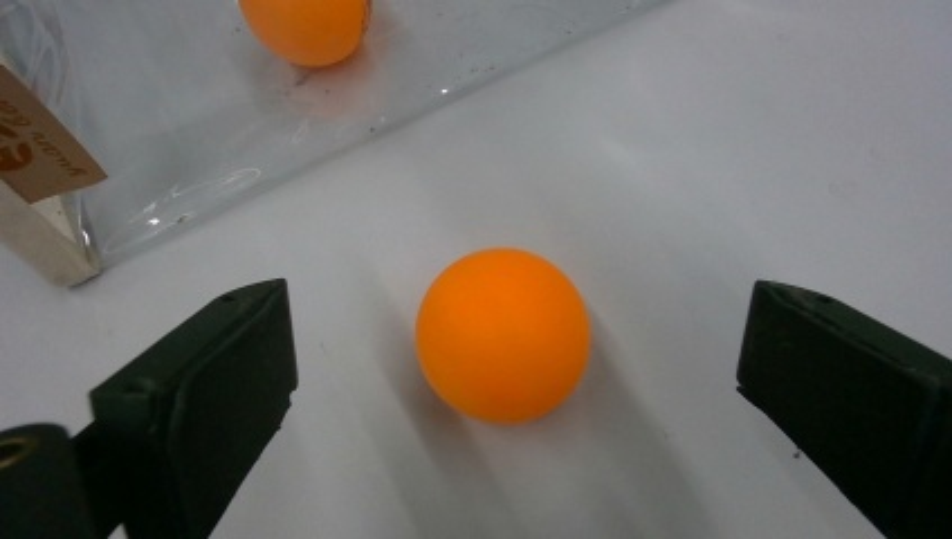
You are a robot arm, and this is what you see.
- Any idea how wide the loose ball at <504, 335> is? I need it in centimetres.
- 3.9 centimetres
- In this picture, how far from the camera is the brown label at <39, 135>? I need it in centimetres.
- 10.8 centimetres
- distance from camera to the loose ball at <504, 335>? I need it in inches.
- 3.8 inches
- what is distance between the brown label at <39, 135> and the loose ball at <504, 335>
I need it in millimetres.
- 112 millimetres
